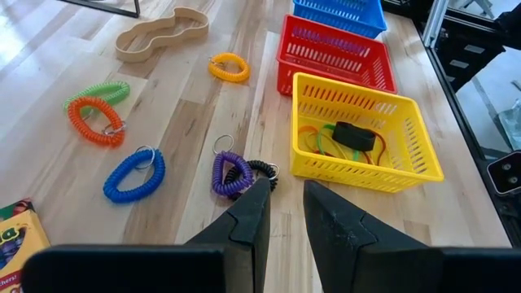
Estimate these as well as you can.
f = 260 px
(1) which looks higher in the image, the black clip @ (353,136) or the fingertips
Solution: the black clip @ (353,136)
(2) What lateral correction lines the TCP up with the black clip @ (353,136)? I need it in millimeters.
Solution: right: 96
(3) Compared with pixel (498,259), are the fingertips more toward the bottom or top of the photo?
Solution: top
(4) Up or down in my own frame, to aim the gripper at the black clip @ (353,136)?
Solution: down
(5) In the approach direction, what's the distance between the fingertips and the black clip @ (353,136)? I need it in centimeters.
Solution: 19.8
